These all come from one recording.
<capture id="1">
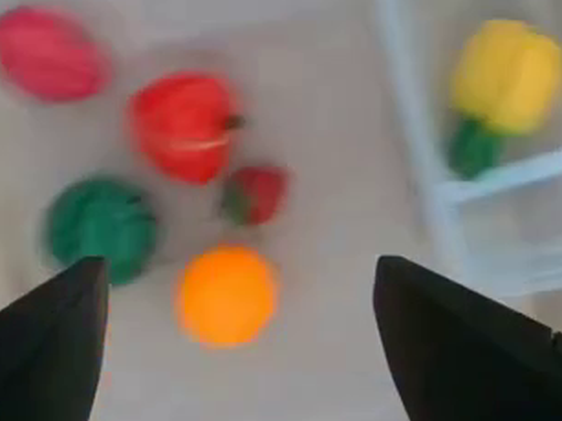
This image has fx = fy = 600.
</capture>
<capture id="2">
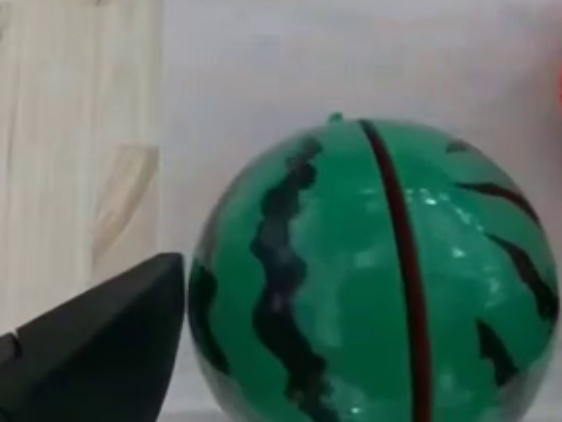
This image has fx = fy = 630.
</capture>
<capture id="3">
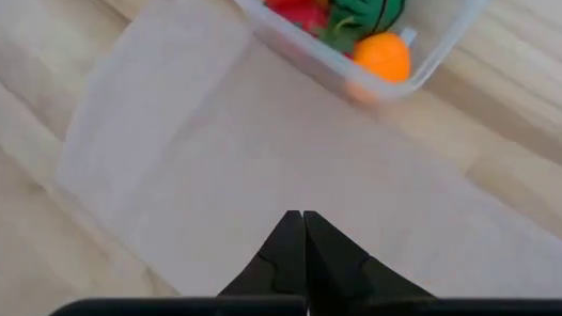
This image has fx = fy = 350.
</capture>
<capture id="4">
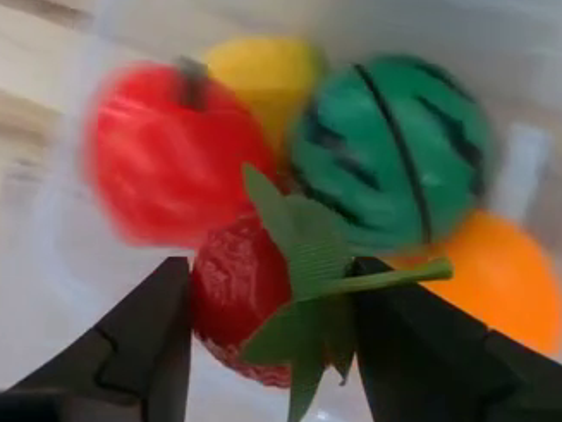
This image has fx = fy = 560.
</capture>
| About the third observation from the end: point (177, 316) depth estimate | 105 millimeters |
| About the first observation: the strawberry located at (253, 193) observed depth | 319 millimeters |
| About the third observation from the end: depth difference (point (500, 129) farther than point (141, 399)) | 48 millimeters |
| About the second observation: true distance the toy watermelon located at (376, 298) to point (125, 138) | 88 millimeters |
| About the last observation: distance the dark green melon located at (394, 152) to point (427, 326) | 78 millimeters |
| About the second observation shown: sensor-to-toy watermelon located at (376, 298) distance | 87 millimeters |
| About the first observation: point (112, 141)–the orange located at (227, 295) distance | 114 millimeters |
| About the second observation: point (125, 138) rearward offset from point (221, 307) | 58 millimeters |
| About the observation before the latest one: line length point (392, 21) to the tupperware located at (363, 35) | 24 millimeters |
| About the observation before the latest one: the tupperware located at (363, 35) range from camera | 278 millimeters |
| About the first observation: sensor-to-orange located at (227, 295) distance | 310 millimeters |
